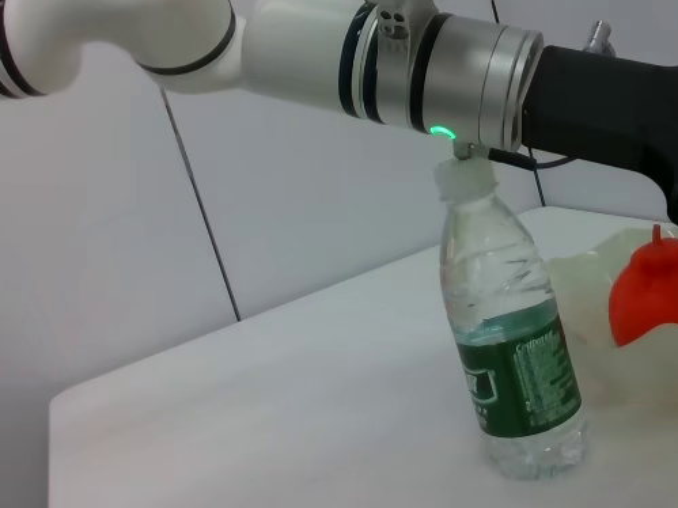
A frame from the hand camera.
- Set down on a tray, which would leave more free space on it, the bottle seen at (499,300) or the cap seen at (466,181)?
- The cap
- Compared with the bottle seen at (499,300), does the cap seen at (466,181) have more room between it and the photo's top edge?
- No
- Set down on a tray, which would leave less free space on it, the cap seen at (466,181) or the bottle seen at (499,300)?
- The bottle
